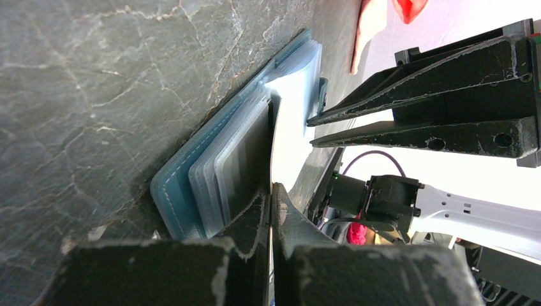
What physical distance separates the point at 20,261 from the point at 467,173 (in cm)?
82.8

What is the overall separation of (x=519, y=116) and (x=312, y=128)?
4.90 inches

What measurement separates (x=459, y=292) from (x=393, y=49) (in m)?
0.668

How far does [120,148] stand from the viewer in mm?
78

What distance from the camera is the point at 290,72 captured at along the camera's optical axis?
0.153 metres

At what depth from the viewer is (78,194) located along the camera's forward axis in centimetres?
7.0

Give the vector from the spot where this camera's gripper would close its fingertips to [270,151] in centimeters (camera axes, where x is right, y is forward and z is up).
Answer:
(0.0, 0.7, 2.0)

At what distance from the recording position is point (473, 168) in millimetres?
676

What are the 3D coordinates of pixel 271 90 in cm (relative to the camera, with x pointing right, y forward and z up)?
(-0.2, 14.4, 3.3)

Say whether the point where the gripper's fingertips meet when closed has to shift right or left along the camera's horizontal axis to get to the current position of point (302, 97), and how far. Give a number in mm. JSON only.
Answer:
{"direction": "right", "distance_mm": 20}

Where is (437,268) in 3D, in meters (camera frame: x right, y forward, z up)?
(0.019, 0.032, -0.013)

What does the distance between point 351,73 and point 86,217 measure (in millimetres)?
439

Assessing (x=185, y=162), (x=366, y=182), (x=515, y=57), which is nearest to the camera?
(x=185, y=162)

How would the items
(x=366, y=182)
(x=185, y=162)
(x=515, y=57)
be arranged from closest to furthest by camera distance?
(x=185, y=162), (x=515, y=57), (x=366, y=182)

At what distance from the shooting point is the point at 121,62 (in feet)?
0.234

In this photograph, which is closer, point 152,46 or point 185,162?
point 152,46

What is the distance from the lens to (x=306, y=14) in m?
0.187

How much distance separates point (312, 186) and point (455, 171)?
1.657 ft

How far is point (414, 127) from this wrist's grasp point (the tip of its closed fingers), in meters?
0.101

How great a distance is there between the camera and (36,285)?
0.067m

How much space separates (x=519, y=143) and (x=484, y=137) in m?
0.015

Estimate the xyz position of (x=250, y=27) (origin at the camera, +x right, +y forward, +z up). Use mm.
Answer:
(-11, 125, 58)

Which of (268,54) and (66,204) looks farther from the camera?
(268,54)

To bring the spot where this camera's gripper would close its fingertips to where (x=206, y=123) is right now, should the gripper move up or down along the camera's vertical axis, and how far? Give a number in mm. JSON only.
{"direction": "up", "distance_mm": 31}

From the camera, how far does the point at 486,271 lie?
866 mm

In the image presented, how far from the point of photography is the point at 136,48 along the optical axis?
0.074 metres
